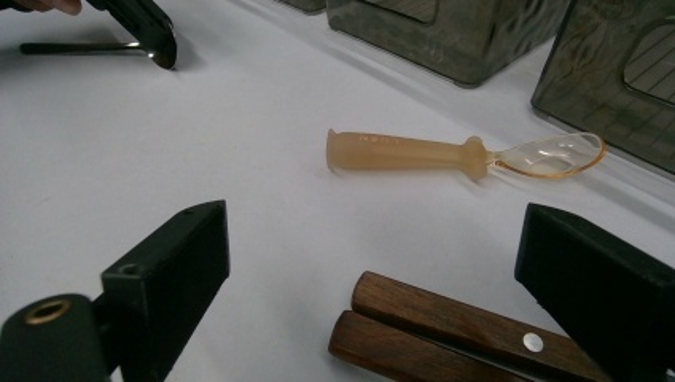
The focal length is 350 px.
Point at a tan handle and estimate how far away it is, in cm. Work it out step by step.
Location: (357, 150)
Opposite edges: (326, 150), (485, 158)
Apparent span = sqrt((485 - 326)**2 + (158 - 150)**2) = 159 px
True span ~ 7.8 cm
Depth = focal length * true span / apparent span = 350 * 7.8 / 159 = 17.2 cm
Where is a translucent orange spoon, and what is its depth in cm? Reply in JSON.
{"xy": [554, 158], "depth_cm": 17.2}
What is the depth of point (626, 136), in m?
0.165
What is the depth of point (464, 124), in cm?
19.7
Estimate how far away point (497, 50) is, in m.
0.209
